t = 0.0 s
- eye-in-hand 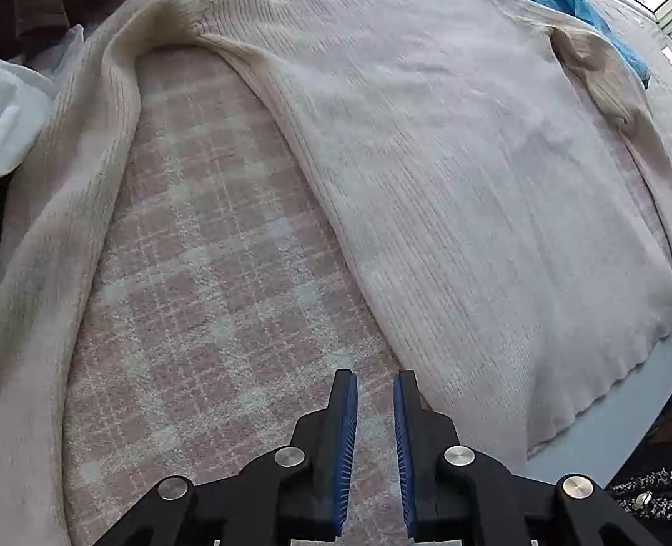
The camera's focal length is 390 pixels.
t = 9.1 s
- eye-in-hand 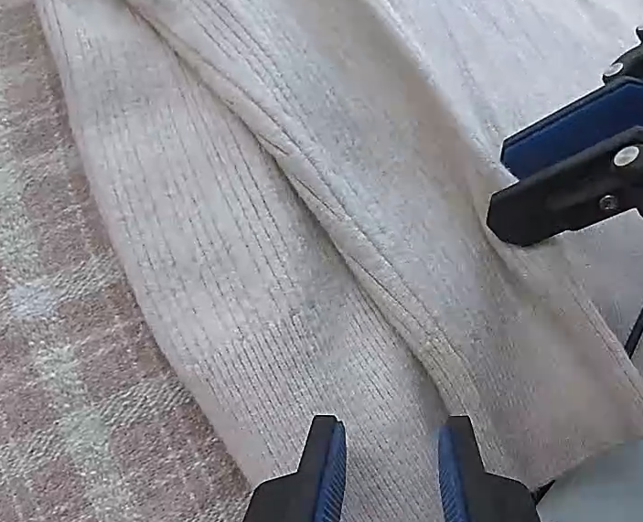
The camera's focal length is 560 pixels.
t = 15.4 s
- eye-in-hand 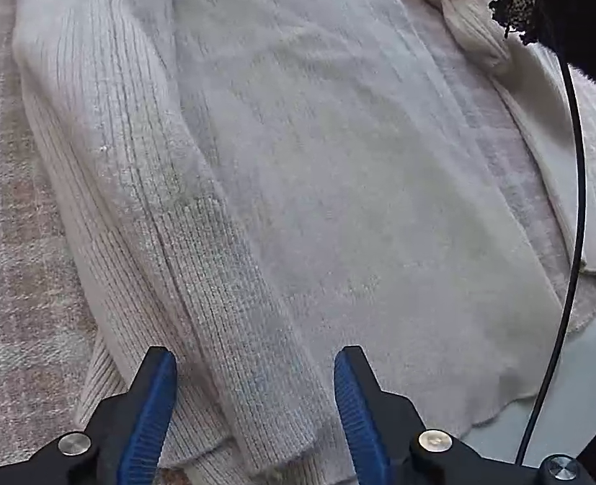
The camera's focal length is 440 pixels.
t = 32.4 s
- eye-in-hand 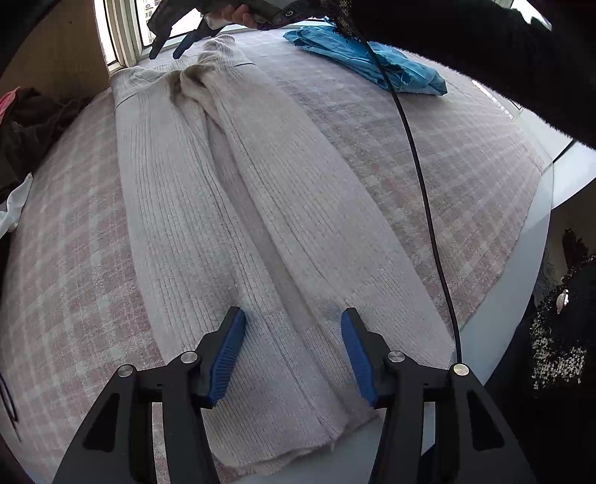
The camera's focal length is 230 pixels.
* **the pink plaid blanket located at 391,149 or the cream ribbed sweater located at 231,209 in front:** The cream ribbed sweater
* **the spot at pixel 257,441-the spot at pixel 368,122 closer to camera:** The spot at pixel 257,441
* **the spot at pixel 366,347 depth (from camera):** 0.083 meters
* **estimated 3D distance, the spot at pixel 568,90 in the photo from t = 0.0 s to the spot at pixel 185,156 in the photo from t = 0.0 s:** 0.363 meters
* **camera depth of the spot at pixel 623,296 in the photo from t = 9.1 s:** 0.189 meters
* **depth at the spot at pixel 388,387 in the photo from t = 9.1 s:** 0.152 meters
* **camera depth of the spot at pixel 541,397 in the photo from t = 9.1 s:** 0.164 meters
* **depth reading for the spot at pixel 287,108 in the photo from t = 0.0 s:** 0.205 meters
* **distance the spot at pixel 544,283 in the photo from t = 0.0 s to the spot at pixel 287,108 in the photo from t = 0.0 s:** 0.192 meters
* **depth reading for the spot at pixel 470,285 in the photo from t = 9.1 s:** 0.165 meters
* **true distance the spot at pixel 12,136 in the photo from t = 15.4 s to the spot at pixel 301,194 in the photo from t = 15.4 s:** 0.130 meters
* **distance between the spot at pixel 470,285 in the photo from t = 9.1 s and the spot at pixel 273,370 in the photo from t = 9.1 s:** 0.064 meters
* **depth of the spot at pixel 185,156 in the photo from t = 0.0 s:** 0.192 meters
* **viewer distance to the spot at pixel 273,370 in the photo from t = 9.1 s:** 0.144 meters
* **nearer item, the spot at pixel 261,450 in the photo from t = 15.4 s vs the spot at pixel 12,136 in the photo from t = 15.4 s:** The spot at pixel 261,450 in the photo from t = 15.4 s
